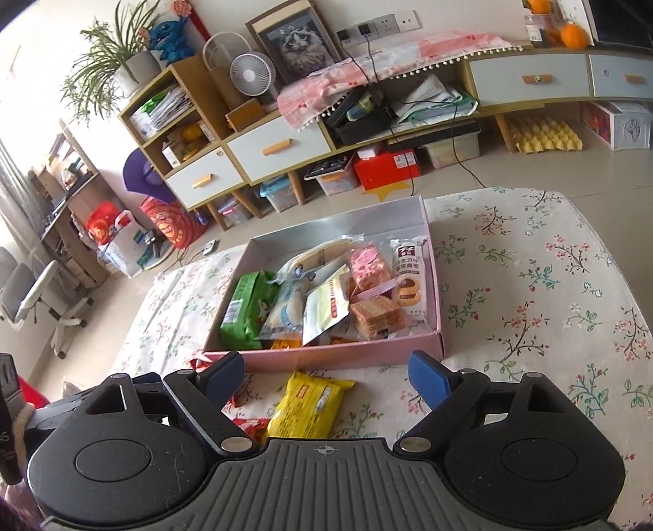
[INFO] the spot at (x=214, y=355) farther than the spot at (x=98, y=395) by: 242 mm
[INFO] additional distance the spot at (x=198, y=142) beyond the spot at (x=558, y=159): 411 mm
[INFO] direct distance the spot at (x=98, y=395)–the spot at (x=434, y=396): 111 mm
